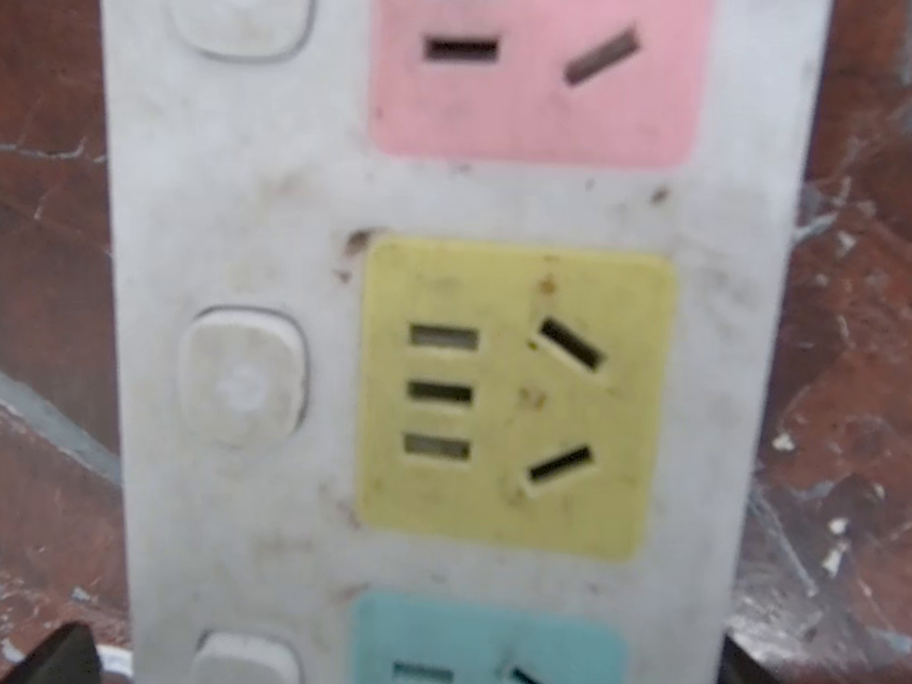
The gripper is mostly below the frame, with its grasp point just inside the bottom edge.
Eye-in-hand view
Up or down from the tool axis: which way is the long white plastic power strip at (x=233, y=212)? up
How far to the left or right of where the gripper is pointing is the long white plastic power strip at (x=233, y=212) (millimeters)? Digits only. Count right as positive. -18
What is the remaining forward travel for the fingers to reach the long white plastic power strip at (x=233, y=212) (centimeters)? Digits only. 0.8
